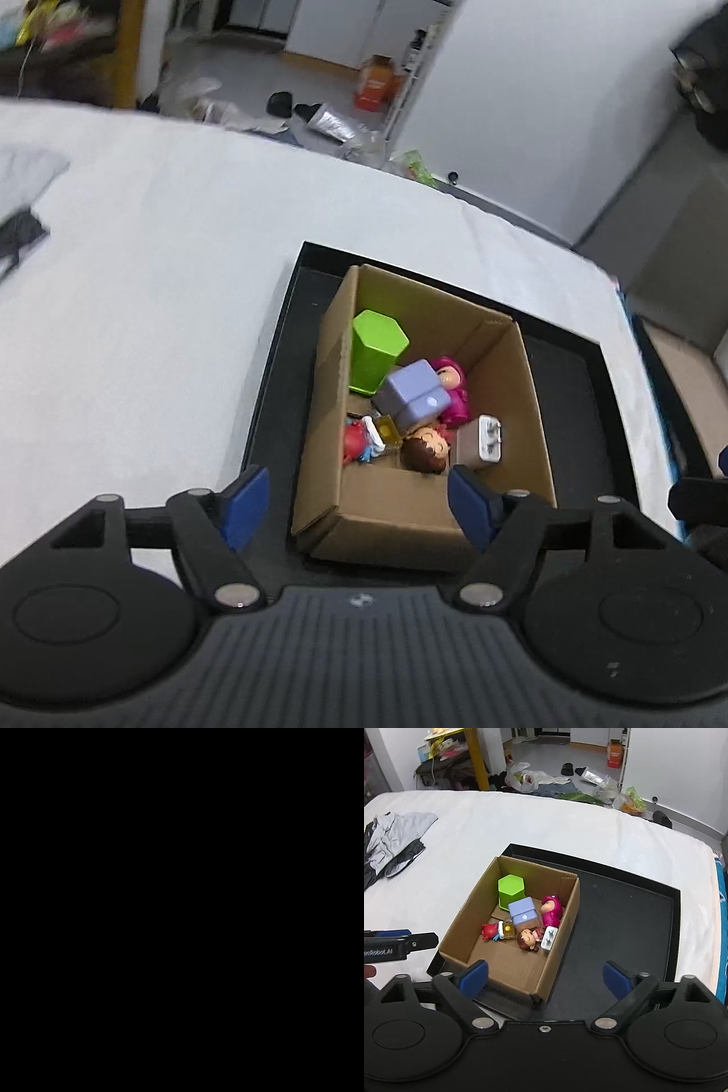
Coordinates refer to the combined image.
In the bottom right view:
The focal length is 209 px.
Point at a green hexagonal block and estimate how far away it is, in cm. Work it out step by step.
Pixel: (511, 889)
Edges: (498, 892), (525, 891)
Apparent span = √((525 - 498)² + (892 - 891)²) = 27 px
Real span ≈ 4.7 cm
Distance = focal length · real span / apparent span = 209 · 4.7 / 27 = 36.4 cm
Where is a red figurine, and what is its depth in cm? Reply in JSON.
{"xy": [490, 930], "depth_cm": 35.8}
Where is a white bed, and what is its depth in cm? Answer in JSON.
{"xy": [539, 820], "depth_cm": 56.1}
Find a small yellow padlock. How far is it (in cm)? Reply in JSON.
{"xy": [508, 929], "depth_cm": 36.3}
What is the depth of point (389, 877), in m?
0.50
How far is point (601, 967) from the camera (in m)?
0.35
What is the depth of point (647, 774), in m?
1.07
